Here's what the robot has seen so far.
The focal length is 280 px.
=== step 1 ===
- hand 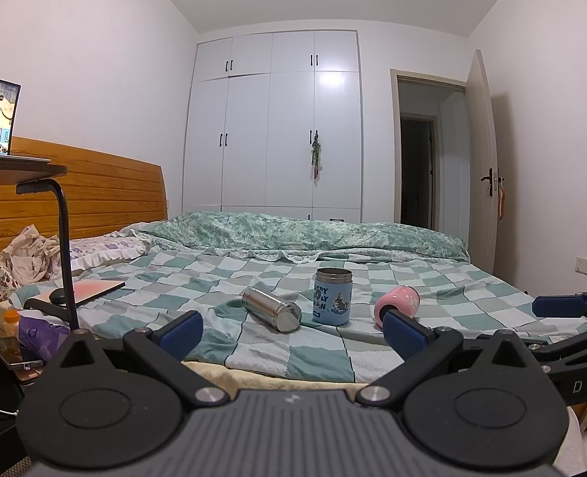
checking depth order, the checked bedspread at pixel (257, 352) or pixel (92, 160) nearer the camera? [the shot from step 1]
When the checked bedspread at pixel (257, 352) and pixel (92, 160) are compared by distance to the camera, the closer is the checked bedspread at pixel (257, 352).
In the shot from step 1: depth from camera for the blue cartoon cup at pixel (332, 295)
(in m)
The depth of the blue cartoon cup at pixel (332, 295) is 0.55 meters.
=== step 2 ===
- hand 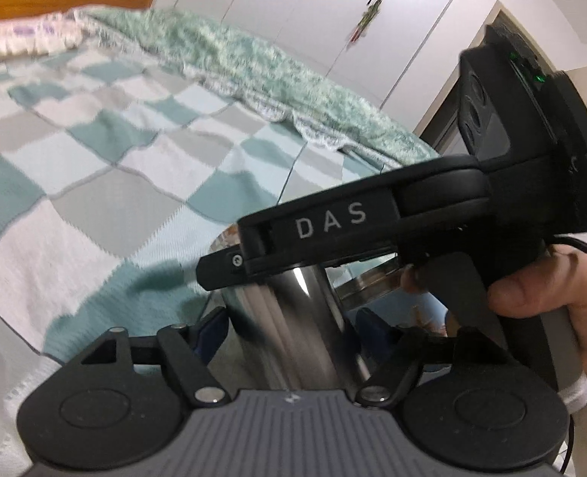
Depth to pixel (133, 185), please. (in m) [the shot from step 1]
The range from the camera to pixel (133, 185) is 1.74 meters.
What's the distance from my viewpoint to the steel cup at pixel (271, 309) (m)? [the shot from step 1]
The picture puts the steel cup at pixel (271, 309) at a depth of 0.54 meters.
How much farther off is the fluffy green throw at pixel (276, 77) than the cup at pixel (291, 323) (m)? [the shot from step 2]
The fluffy green throw at pixel (276, 77) is more remote from the camera than the cup at pixel (291, 323) by 0.65 meters.
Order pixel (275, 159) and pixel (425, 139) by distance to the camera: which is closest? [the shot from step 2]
Comparing how far pixel (275, 159) and pixel (425, 139) are from the camera, the nearer is pixel (275, 159).
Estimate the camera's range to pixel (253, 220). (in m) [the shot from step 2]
The scene depth at pixel (253, 220) is 0.08 meters.
